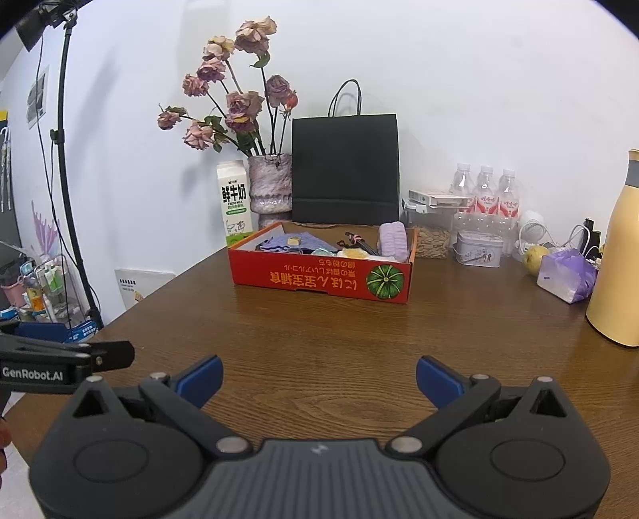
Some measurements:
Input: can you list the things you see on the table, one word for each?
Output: vase, flowers, carton, bag, box, bottles, tissues, flask
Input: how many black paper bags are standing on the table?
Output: there is one black paper bag.
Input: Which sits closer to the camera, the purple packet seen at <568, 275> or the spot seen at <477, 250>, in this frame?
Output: The purple packet
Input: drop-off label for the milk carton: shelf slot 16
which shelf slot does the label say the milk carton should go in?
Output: the label says it should go in shelf slot 16.
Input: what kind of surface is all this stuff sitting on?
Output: it's sitting on a brown wooden table.
